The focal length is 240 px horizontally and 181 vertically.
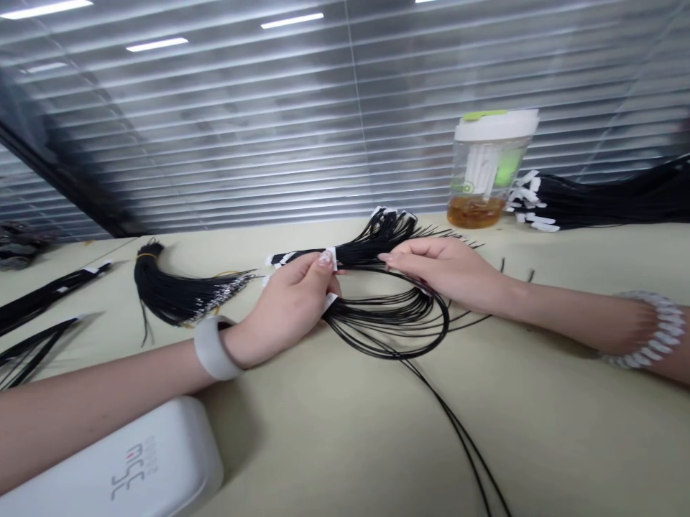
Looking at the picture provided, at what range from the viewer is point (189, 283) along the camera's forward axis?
0.32 metres

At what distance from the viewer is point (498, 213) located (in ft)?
1.07

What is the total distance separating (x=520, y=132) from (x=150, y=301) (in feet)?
1.67

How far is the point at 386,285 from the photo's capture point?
0.888 ft

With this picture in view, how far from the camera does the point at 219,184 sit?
0.46 metres

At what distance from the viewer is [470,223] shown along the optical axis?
348 millimetres

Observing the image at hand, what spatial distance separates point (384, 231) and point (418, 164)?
278 millimetres

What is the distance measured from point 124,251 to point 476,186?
0.61 metres

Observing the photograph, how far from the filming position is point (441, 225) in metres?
0.36

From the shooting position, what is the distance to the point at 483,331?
0.628 ft

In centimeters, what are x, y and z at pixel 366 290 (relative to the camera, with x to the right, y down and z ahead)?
(2.4, 4.8, 26.0)

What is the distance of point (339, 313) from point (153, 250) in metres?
0.39

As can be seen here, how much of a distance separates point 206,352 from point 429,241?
20.4cm

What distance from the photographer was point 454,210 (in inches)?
13.91

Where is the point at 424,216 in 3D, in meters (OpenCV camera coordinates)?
(0.144, -0.101, 0.417)

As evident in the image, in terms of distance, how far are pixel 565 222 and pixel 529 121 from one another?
0.18 metres

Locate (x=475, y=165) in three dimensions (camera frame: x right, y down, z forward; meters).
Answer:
(0.167, -0.158, 0.291)

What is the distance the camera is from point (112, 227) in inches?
20.91
